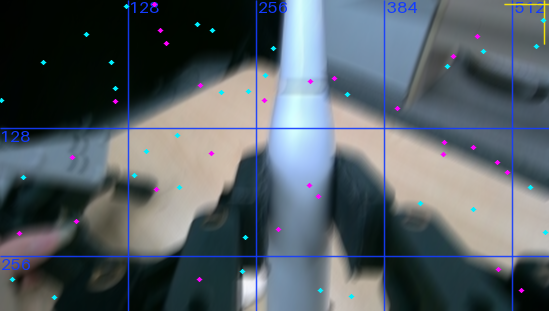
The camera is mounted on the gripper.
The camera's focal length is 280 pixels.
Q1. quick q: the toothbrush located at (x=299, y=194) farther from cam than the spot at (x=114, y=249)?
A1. no

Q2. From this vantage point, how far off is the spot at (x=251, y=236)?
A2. 7.7 cm

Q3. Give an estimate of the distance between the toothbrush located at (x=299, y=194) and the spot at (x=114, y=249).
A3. 26.7 cm

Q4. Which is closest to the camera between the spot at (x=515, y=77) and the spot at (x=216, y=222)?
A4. the spot at (x=216, y=222)

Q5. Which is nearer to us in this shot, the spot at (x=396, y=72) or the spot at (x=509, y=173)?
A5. the spot at (x=509, y=173)

